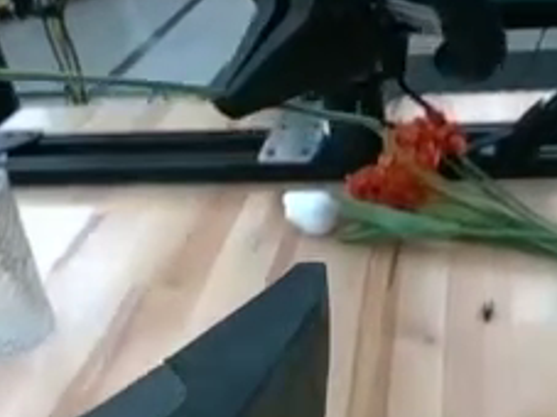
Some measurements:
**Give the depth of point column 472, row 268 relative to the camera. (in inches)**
around 22.1 in

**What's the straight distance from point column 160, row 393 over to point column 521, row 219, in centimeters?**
around 54.3 cm

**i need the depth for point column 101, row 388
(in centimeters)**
around 51.9 cm

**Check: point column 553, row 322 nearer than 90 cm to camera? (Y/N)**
Y

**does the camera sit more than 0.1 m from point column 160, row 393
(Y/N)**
N

